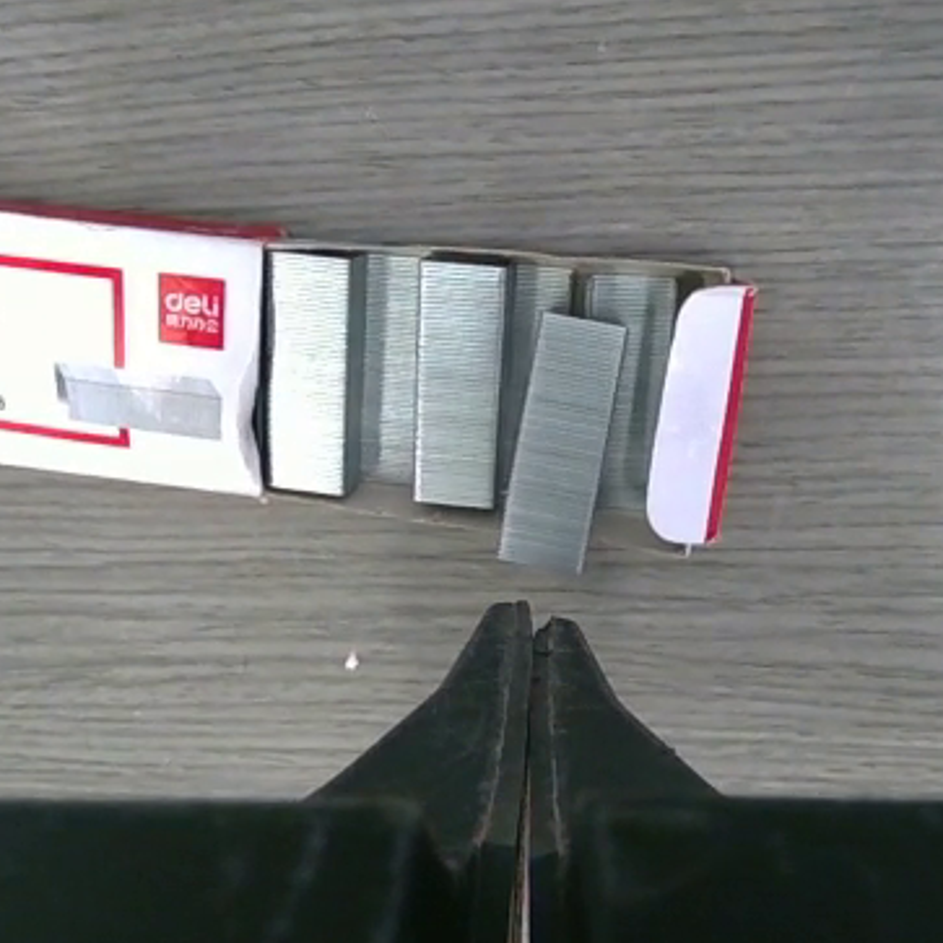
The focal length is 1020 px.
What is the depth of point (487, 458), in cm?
14.9
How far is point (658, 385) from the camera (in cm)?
14.3
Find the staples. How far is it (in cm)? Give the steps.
Location: (570, 440)
Edges: (538, 565), (586, 320)
Size in pixels = sqrt((586 - 538)^2 + (565 - 320)^2) = 250 px
Physical size: about 3.8 cm
Depth = focal length * physical size / size in pixels = 1020 * 3.8 / 250 = 15.5 cm
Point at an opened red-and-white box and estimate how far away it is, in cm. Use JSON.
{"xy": [55, 349], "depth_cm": 14.8}
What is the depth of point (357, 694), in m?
0.177
